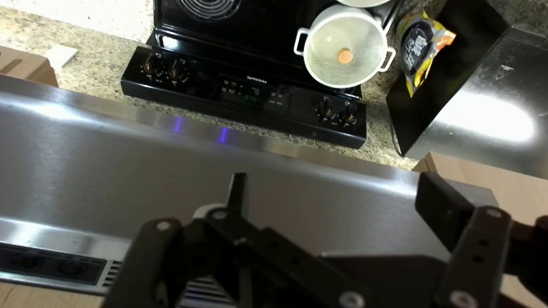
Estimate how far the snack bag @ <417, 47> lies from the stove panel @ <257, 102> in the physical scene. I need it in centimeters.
I get 47.3 cm.
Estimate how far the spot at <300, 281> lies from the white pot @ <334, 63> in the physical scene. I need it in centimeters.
I get 93.1 cm.
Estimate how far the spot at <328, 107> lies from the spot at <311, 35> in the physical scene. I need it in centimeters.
I get 23.4 cm.
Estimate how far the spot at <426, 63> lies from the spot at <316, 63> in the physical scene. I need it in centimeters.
I get 29.5 cm.
